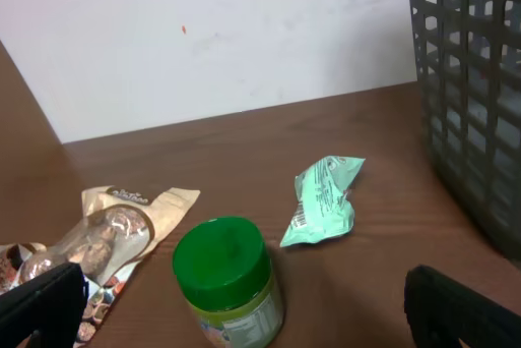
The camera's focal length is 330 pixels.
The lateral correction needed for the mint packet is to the right.
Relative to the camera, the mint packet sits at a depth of 0.293 m.
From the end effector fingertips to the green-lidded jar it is 0.130 m.
